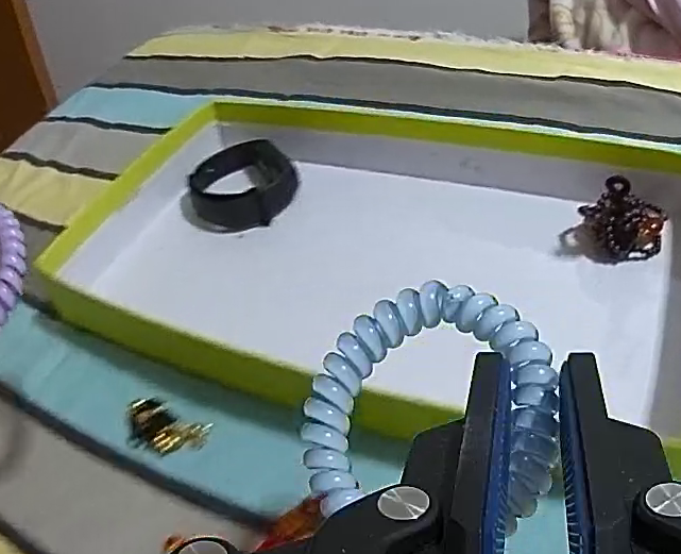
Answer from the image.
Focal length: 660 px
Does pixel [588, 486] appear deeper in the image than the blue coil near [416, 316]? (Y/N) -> N
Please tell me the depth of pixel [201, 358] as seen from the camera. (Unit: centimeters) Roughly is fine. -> 24
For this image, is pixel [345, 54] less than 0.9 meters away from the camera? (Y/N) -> Y
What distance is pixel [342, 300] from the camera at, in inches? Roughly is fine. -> 11
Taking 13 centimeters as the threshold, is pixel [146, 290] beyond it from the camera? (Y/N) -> Y
